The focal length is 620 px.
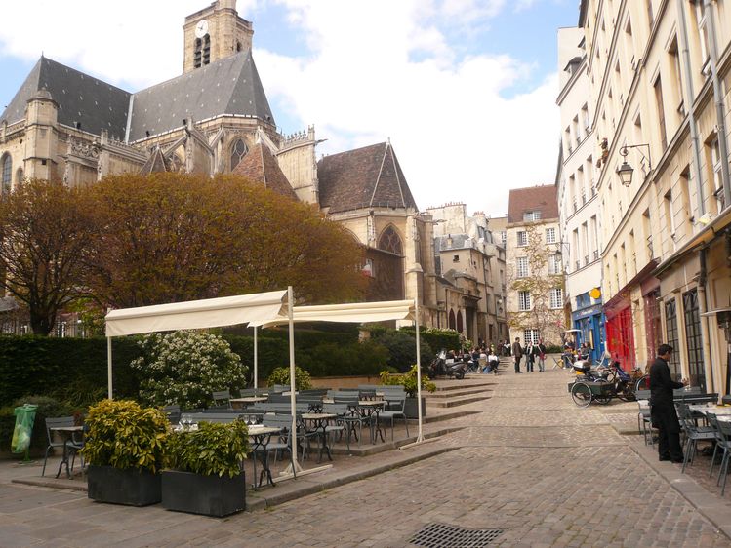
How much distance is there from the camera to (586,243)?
27.5m

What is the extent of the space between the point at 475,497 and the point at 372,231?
116 feet

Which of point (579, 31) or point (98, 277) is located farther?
point (579, 31)

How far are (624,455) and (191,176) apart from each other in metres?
17.1

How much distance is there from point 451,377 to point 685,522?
62.5 ft

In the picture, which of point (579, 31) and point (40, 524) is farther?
point (579, 31)

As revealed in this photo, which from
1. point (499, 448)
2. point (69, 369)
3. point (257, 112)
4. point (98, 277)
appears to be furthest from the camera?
point (257, 112)

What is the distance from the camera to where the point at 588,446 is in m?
9.60

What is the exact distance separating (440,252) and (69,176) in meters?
33.0

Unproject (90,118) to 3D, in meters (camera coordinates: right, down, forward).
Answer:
(-23.48, -13.28, 52.91)

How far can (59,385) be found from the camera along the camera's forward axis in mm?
11884

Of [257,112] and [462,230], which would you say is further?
[462,230]

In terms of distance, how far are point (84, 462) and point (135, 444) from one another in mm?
1716

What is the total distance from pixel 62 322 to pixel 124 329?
18591 millimetres

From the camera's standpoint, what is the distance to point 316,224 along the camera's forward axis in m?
23.2

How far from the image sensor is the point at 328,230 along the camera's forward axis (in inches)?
937

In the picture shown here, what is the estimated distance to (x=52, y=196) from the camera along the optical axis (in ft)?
61.4

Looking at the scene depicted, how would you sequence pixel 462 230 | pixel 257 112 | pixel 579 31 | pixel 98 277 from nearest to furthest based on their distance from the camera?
1. pixel 98 277
2. pixel 579 31
3. pixel 257 112
4. pixel 462 230

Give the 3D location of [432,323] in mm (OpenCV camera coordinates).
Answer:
(4684, 3433, 43496)

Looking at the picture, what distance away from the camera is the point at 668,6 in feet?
40.1

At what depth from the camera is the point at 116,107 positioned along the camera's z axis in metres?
57.1

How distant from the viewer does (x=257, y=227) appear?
20.9 m

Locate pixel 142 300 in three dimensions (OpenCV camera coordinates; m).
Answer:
(-6.80, 0.82, 18.97)
